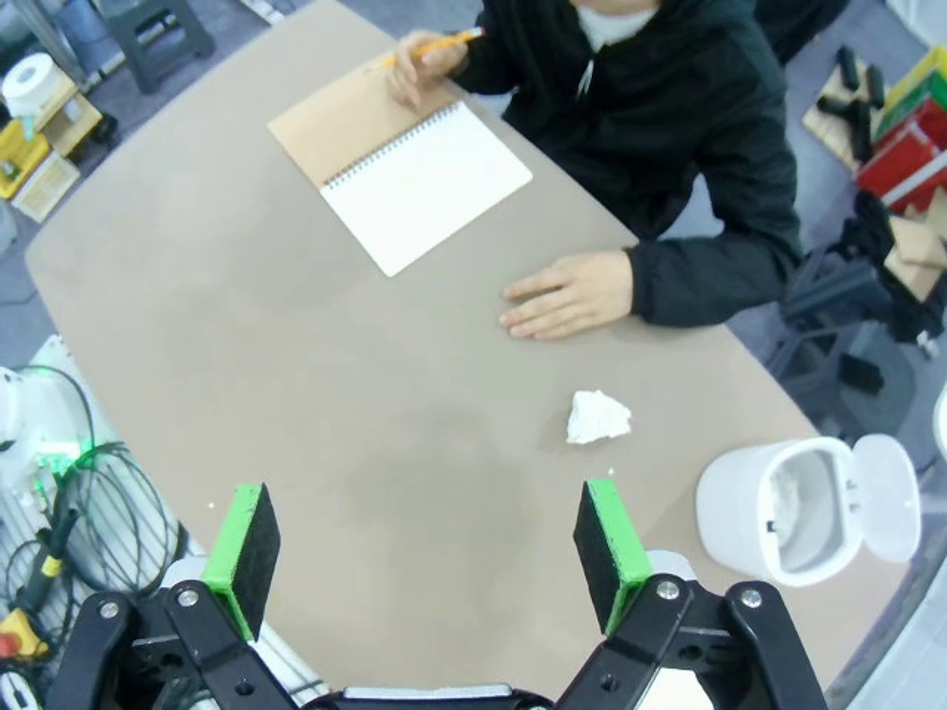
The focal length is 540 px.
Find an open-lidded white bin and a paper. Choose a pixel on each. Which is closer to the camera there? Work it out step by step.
Open-lidded white bin: pixel (787, 509), depth ~ 49.2 cm
Paper: pixel (600, 417), depth ~ 55.1 cm
Depths: 49.2 < 55.1
Answer: open-lidded white bin
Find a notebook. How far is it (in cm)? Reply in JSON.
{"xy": [403, 173], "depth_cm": 59.9}
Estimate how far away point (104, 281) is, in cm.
56.3
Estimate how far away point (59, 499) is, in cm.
60.4
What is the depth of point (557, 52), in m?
0.58
